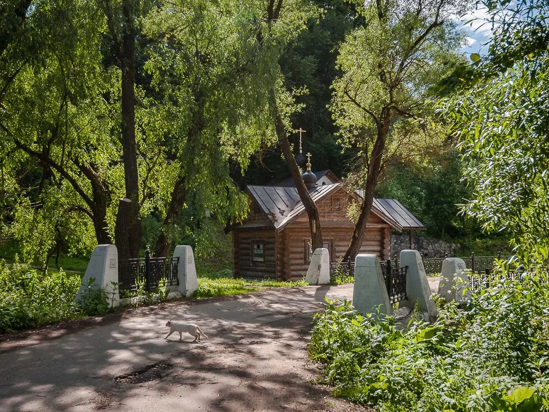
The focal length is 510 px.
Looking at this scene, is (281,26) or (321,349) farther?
(281,26)

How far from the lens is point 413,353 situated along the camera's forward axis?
6269 mm

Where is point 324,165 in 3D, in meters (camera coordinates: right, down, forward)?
(4.17, -3.41, 42.54)

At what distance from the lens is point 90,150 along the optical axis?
15.9 metres

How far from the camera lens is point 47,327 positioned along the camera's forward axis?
916cm

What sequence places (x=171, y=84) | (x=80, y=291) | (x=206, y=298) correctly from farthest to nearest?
(x=171, y=84) → (x=206, y=298) → (x=80, y=291)

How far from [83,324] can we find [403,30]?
14.3 meters

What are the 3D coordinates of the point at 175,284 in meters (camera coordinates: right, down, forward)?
(-2.54, 2.03, 13.09)

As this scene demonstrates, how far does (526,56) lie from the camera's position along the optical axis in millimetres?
6479

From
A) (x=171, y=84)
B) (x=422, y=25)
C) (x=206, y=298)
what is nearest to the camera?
(x=206, y=298)

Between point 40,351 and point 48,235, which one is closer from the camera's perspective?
point 40,351

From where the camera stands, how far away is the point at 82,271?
28119mm

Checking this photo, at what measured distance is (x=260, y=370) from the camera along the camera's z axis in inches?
262

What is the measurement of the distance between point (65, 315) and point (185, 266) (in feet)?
12.5

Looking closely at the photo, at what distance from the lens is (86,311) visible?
1024 centimetres

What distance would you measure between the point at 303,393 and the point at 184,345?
102 inches

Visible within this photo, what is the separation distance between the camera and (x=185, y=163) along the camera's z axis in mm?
13918

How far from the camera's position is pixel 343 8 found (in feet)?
124

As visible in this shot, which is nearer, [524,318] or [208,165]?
[524,318]

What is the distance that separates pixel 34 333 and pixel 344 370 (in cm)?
541

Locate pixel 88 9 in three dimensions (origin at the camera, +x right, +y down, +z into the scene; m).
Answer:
(-4.64, -4.89, 12.68)

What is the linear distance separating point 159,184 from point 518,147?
38.4ft

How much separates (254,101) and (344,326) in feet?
28.7
